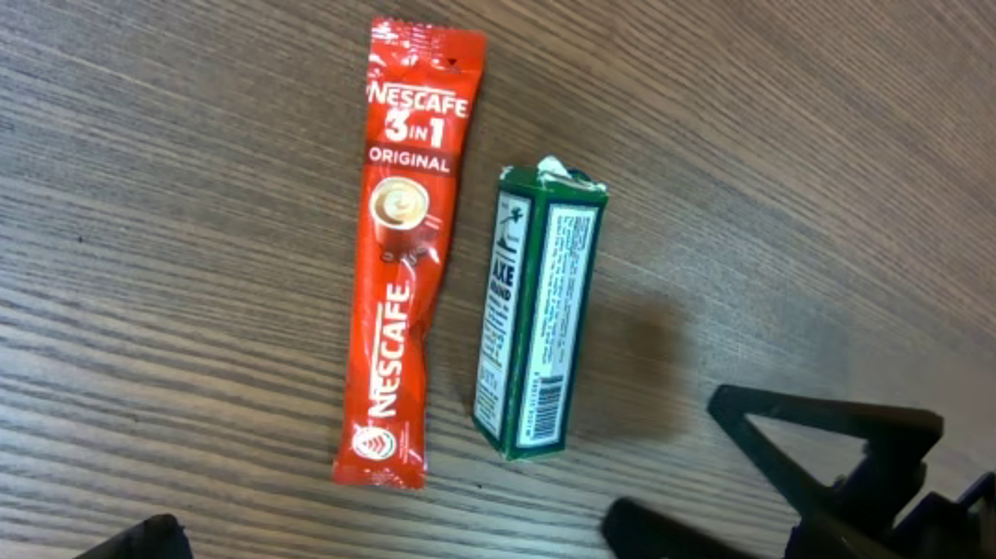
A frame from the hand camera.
To grasp the green box, the gripper must open about 1.3 inches.
End to end, the green box spans about 3.9 inches.
In camera coordinates, the packet at pixel [426, 56] has a depth of 7.1 inches.
